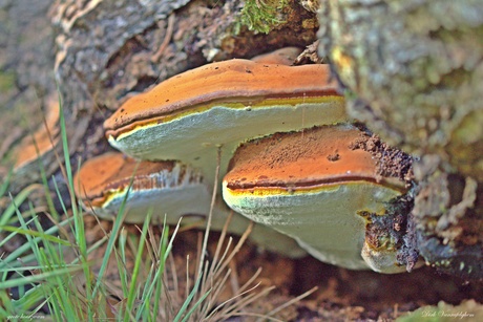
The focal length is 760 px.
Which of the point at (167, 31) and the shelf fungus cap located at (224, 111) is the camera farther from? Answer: Probably the point at (167, 31).
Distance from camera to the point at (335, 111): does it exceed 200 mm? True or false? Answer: True
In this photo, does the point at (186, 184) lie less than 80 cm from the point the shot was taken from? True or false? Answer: True
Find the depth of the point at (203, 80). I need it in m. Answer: 0.490 m from the camera.
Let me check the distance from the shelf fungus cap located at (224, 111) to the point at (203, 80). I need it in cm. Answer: Best guess: 2.7 cm.
